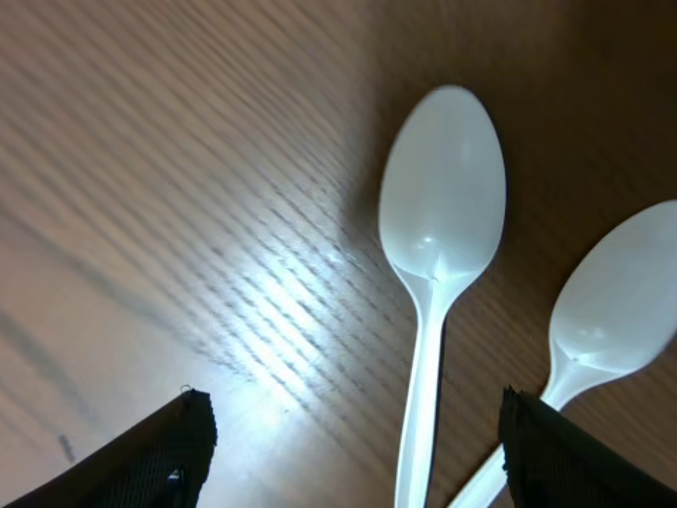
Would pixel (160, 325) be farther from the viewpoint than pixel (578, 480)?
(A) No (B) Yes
B
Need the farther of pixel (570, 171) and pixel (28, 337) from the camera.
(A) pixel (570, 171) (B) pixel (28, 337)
B
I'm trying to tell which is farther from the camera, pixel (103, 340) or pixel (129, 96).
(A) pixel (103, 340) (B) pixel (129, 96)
A
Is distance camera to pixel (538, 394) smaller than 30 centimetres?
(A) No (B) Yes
B
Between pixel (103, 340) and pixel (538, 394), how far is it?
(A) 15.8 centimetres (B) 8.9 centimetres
A
